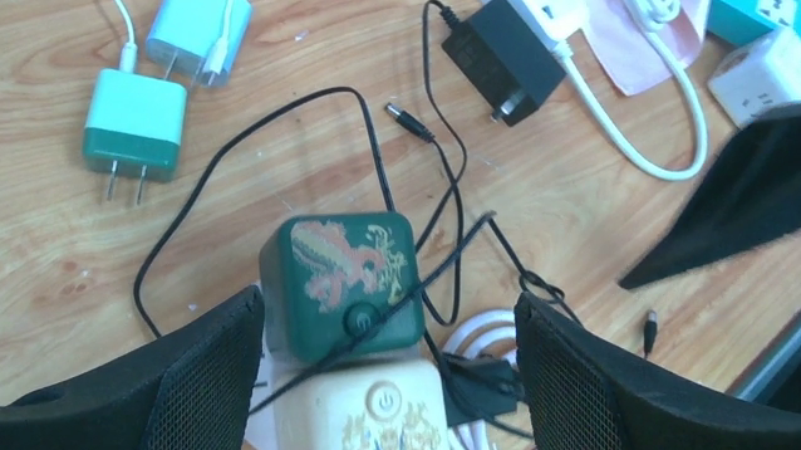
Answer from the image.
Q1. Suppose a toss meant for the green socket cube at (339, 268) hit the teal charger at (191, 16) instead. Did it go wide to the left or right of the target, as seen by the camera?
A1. left

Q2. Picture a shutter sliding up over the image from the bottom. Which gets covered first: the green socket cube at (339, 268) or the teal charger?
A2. the green socket cube

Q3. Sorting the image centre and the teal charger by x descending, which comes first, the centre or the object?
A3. the centre

